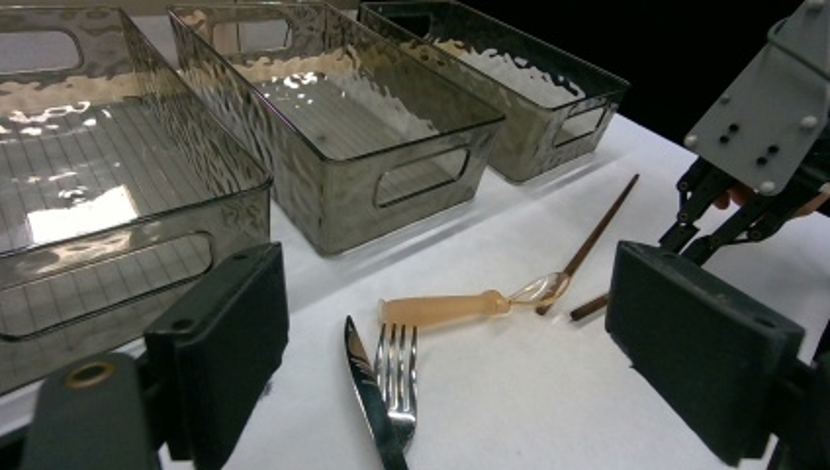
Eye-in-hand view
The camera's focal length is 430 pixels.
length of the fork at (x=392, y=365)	57 mm
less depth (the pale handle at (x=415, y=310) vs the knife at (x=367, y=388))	the knife
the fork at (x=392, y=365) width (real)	19 mm
